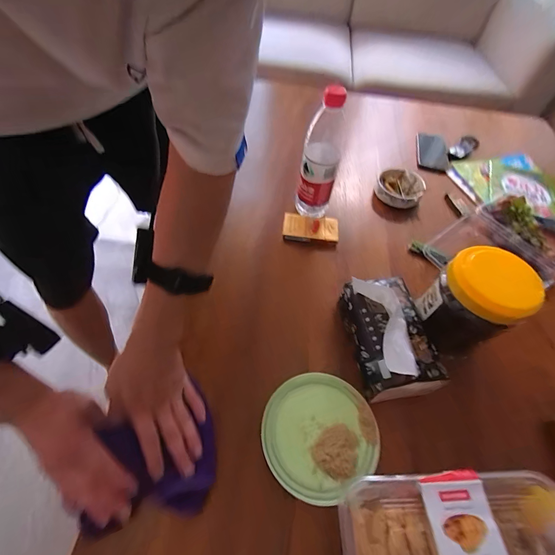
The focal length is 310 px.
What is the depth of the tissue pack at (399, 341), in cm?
41.1
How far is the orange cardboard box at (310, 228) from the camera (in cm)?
56.4
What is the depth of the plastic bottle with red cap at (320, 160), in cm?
51.2
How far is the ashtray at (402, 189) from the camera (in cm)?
62.5
